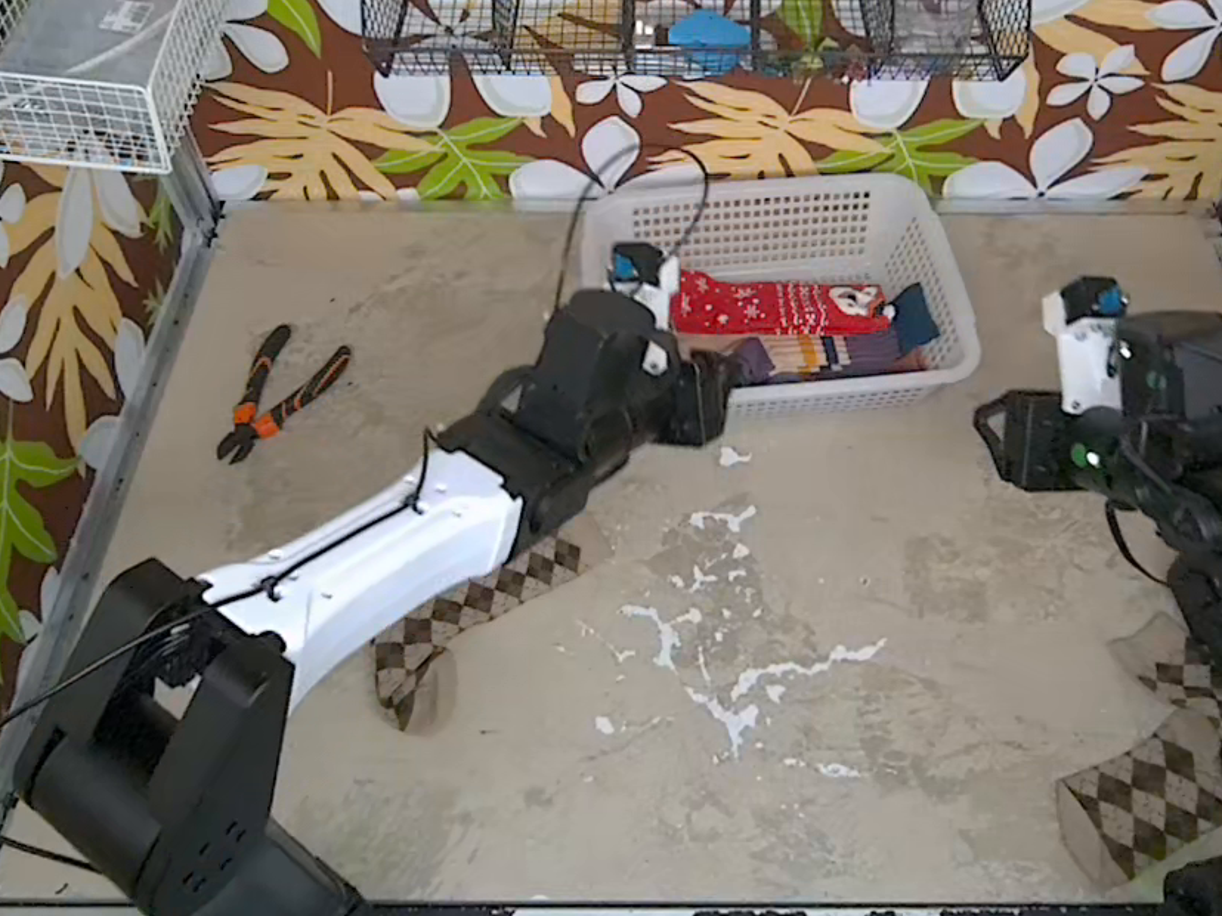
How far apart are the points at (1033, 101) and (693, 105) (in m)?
0.365
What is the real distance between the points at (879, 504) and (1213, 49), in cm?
58.5
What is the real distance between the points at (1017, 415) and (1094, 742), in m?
0.317
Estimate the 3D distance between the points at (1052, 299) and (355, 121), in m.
0.769
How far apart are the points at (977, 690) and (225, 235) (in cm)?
90.4
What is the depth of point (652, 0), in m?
1.022
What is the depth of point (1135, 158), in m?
1.227
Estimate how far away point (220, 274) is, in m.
1.193
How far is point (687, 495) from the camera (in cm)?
100.0
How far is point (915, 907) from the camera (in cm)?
79.2
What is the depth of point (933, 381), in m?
0.994
